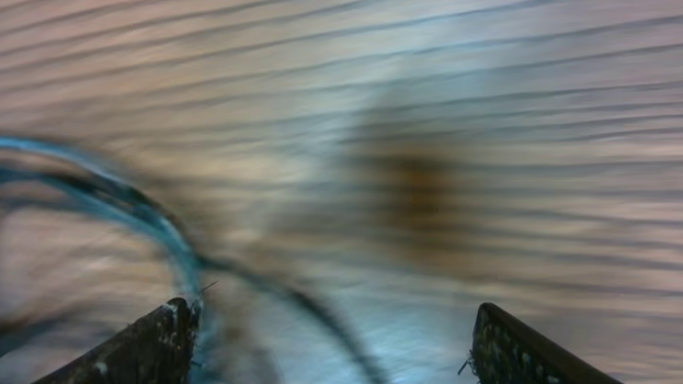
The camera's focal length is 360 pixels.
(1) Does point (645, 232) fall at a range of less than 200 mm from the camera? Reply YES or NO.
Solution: YES
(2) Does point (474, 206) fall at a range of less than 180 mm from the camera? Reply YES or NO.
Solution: YES
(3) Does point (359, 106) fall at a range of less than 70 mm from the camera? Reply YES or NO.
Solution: NO
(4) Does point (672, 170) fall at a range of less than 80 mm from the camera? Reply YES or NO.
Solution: NO
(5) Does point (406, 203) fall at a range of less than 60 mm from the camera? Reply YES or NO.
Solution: NO
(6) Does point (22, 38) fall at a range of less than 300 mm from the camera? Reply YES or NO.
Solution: YES
